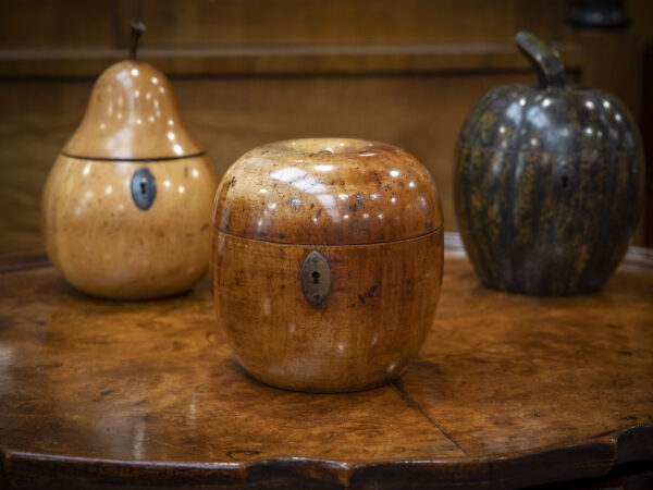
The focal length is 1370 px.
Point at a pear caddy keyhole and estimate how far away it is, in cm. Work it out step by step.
Location: (144, 188)
Endpoints: (143, 168), (145, 210)
Apparent size = sqrt((145 - 143)^2 + (210 - 168)^2) = 42 px
True size: about 2.6 cm
Distance = focal length * true size / apparent size = 1370 * 2.6 / 42 = 84.8 cm
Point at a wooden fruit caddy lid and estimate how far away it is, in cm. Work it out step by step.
Location: (327, 193)
Endpoints: (218, 193), (438, 195)
Apparent size = sqrt((438 - 218)^2 + (195 - 193)^2) = 220 px
True size: about 11.1 cm
Distance = focal length * true size / apparent size = 1370 * 11.1 / 220 = 69.1 cm
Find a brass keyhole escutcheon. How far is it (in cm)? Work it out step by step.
Location: (316, 279)
Endpoints: (316, 250), (316, 307)
Apparent size = 307 - 250 = 57 px
True size: about 2.8 cm
Distance = focal length * true size / apparent size = 1370 * 2.8 / 57 = 67.3 cm
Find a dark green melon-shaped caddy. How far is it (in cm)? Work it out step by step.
Location: (547, 183)
Endpoints: (545, 294), (547, 46)
Apparent size = sqrt((547 - 545)^2 + (294 - 46)^2) = 248 px
True size: about 15.7 cm
Distance = focal length * true size / apparent size = 1370 * 15.7 / 248 = 86.7 cm
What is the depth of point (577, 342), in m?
0.796
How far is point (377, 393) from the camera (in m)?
0.718
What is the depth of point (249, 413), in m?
0.691
